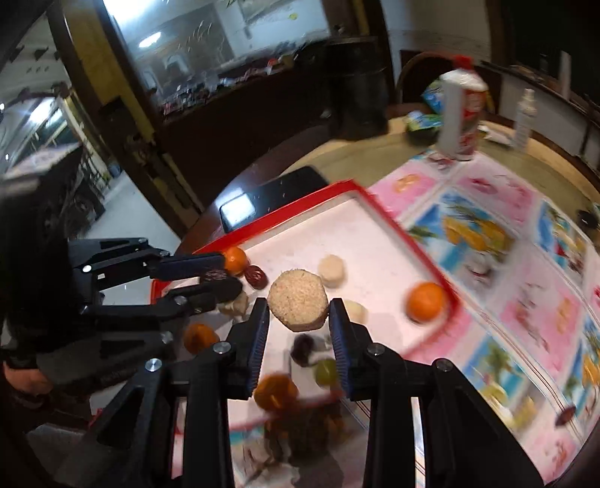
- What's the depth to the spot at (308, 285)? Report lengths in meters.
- It's 0.113 m away.
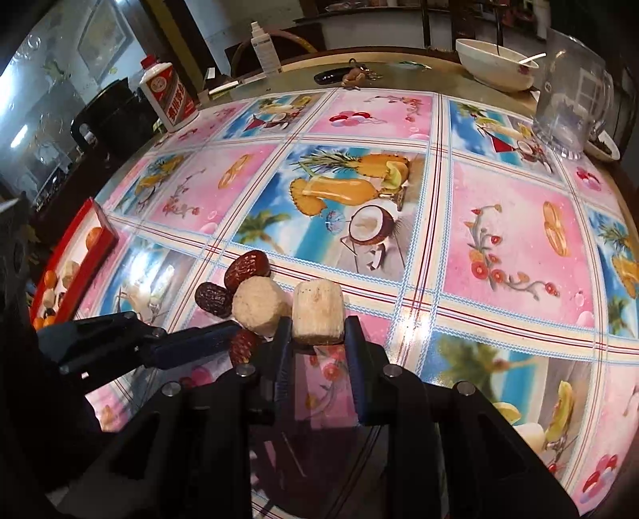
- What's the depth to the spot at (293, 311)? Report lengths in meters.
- It's 0.117 m away.
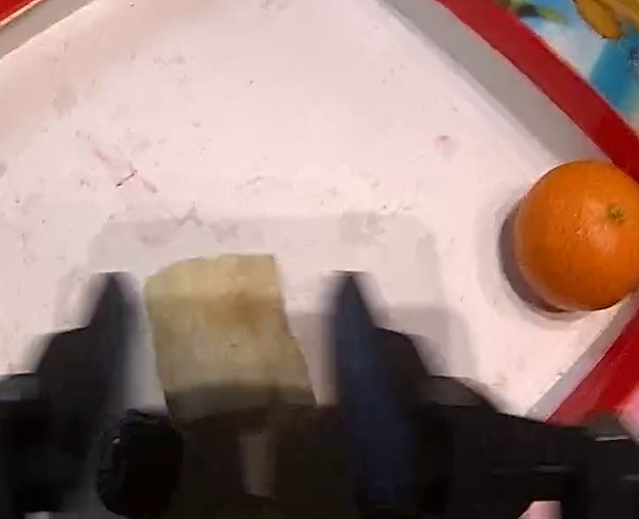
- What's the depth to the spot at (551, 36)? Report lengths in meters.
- It's 0.171 m away.
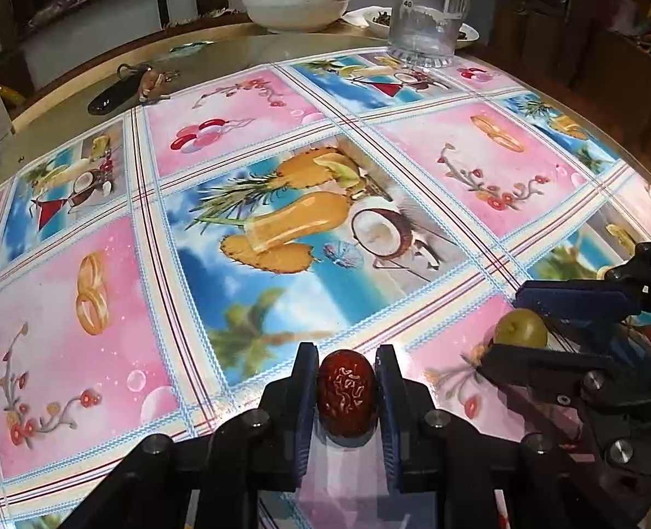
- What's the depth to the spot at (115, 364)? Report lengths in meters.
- It's 0.126 m away.
